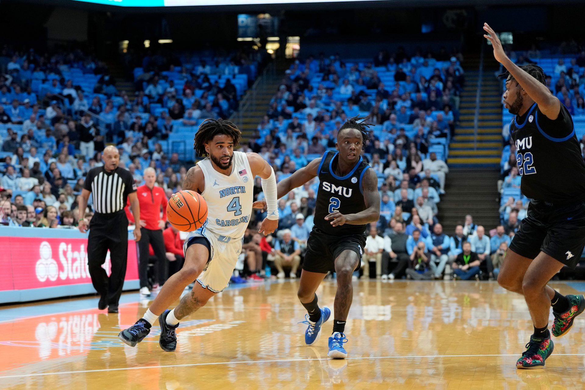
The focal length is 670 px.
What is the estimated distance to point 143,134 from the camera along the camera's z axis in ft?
72.3

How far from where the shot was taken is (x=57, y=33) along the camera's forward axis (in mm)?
27109

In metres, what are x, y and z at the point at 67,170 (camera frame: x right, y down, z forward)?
(-5.99, -0.65, 17.83)

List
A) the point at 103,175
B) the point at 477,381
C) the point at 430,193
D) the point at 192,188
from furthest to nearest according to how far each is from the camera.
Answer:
the point at 430,193
the point at 103,175
the point at 192,188
the point at 477,381

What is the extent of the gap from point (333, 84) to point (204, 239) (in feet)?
62.0

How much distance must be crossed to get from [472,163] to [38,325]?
15.8 m

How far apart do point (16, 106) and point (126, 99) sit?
157 inches

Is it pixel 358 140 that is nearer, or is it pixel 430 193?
pixel 358 140

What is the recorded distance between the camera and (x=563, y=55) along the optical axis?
23.5m

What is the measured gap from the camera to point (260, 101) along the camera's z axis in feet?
83.1

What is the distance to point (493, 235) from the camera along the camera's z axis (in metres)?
16.7

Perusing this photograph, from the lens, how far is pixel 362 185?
19.4 feet

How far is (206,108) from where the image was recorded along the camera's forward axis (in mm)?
23219

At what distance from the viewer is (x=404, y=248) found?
1634 cm

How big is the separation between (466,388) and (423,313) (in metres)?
4.60

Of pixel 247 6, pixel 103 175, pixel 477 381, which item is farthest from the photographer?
pixel 247 6

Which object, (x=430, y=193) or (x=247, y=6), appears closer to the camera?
(x=430, y=193)

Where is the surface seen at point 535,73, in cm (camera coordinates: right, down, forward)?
(189, -94, 519)

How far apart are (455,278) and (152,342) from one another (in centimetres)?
1118

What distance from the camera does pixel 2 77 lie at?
74.0ft

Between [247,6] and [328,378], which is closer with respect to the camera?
[328,378]

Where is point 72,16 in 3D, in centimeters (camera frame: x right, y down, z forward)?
(-906, -736, 2753)

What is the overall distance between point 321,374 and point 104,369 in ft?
5.28
